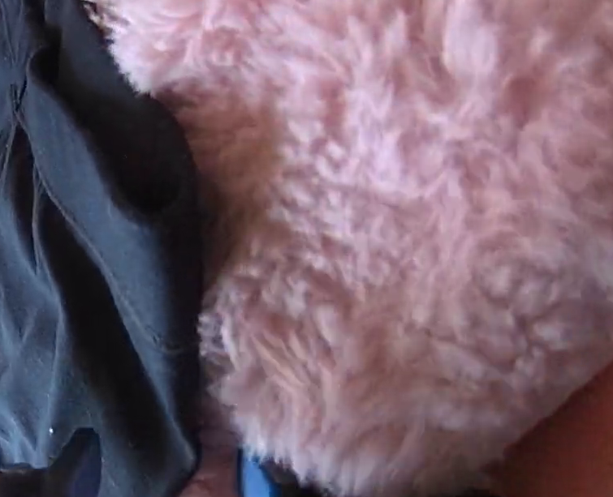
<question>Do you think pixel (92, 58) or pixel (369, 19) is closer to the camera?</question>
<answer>pixel (369, 19)</answer>
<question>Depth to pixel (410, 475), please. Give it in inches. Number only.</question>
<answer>3.5</answer>
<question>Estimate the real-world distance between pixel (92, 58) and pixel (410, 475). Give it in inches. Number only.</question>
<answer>5.3</answer>
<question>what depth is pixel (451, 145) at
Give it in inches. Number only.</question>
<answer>3.2</answer>
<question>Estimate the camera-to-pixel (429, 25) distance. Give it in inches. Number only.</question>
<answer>3.1</answer>
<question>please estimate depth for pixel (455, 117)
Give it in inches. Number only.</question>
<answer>3.1</answer>
